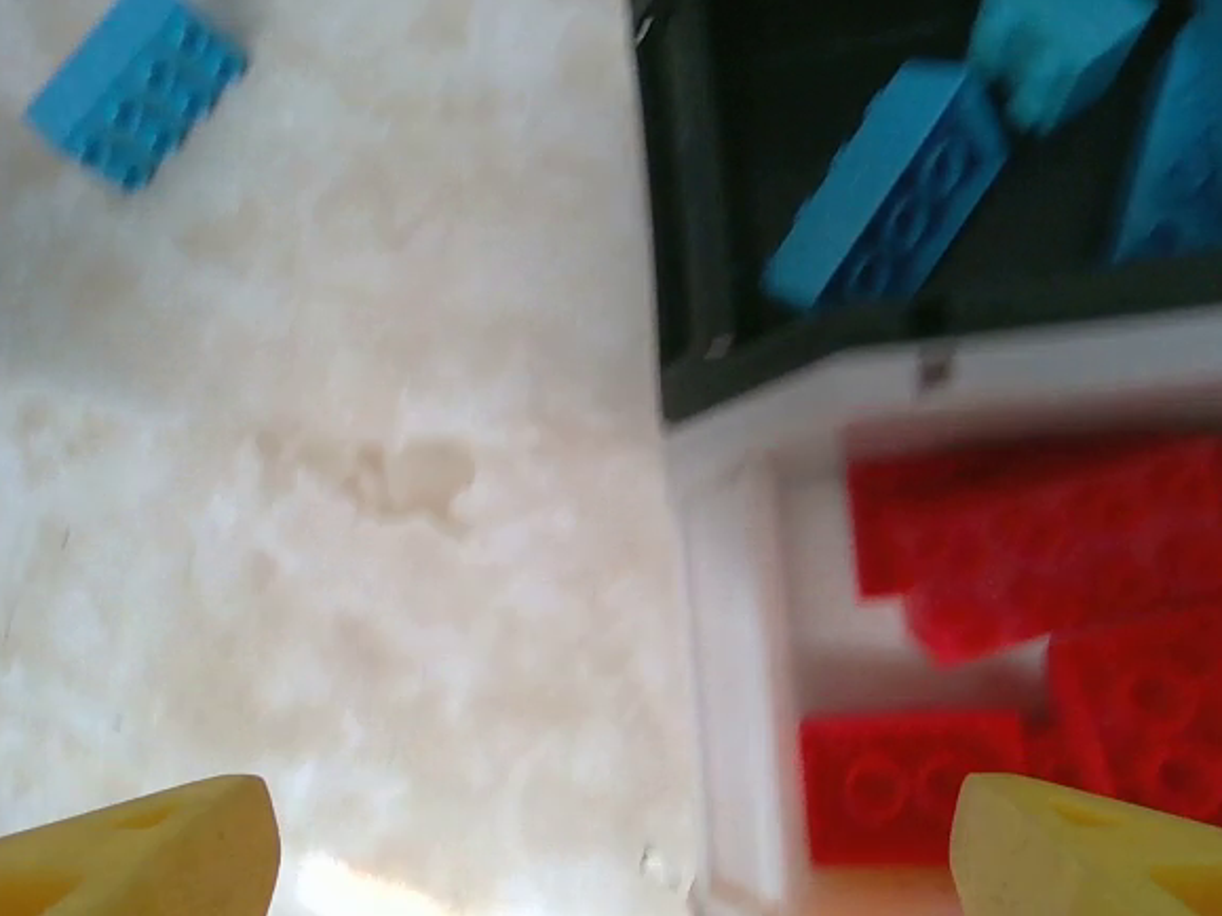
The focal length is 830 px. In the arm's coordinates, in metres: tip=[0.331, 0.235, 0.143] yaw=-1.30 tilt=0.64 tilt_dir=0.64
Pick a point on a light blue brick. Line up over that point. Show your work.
Light blue brick: at (1054, 45)
Spot straight below the gripper: (720, 719)
Error right in the image ≈ 0.078 m
Error up in the image ≈ 0.151 m
Image right, in the arm's axes = (cos(yaw), sin(yaw)) = (cos(-1.30), sin(-1.30)) = (0.267, -0.964)
Image up, in the arm's axes = (-sin(yaw), cos(yaw)) = (0.964, 0.267)
Move = error right * image right + error up * image up = 0.078 * (0.267, -0.964) + 0.151 * (0.964, 0.267) = (0.166, -0.035) m
New position = tip + move = (0.331, 0.235) + (0.166, -0.035) = (0.497, 0.200) m
Length of the move = sqrt(0.166^2 + (-0.035)^2) = 0.170 m
Already lined up (within 0.02 m)? 0.170 >= 0.02, so no
